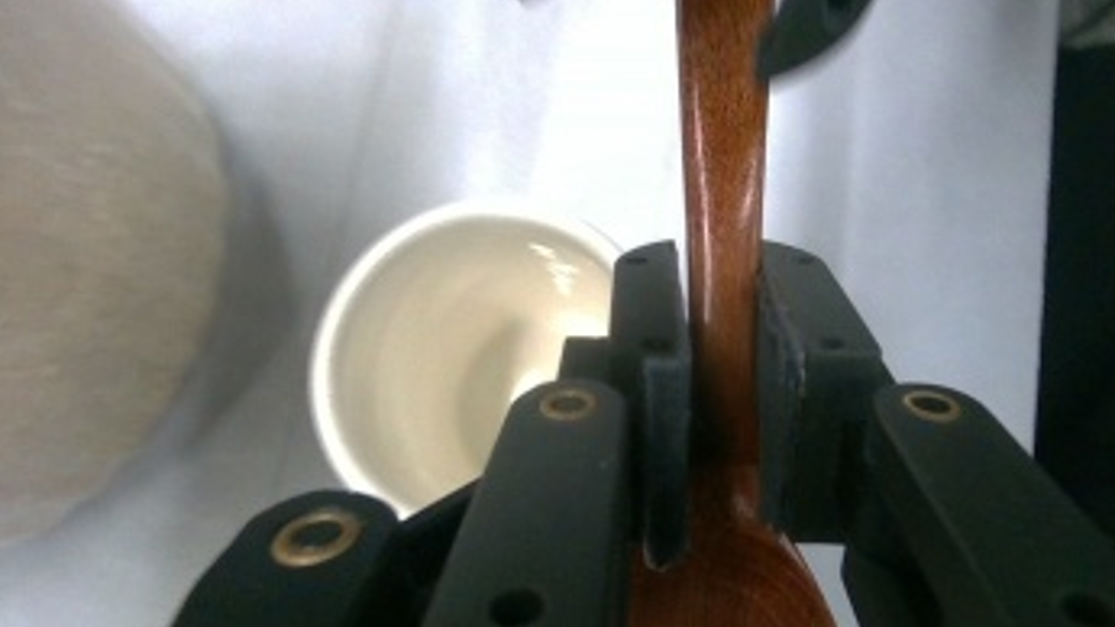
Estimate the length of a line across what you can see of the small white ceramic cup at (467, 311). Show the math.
Physical size ≈ 5.8 cm
Opposite edges: (333, 464), (551, 217)
Apparent size = √((551 - 333)² + (464 - 217)²) = 329 px
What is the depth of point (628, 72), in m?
0.209
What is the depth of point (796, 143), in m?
0.203
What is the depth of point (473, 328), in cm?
17.1
